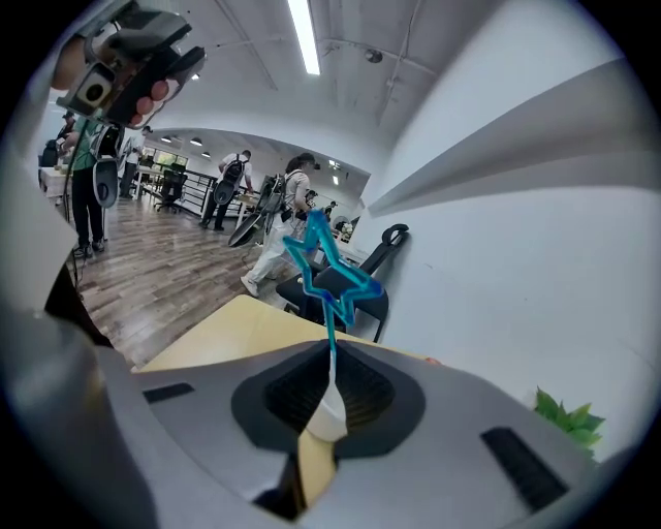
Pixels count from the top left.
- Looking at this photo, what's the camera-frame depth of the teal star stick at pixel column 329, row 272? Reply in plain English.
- I'd estimate 0.84 m.
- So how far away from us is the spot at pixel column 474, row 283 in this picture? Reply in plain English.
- Around 0.38 m.
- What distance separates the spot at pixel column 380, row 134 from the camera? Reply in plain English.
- It's roughly 2.50 m from the lens.
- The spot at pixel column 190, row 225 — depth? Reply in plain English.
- The spot at pixel column 190, row 225 sits about 2.48 m away.
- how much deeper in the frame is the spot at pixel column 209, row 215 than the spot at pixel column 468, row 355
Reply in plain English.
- 2.52 m farther.
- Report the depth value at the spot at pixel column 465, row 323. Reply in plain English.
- Somewhere near 0.36 m.
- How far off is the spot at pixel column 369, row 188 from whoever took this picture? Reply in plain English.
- 2.75 m, roughly.
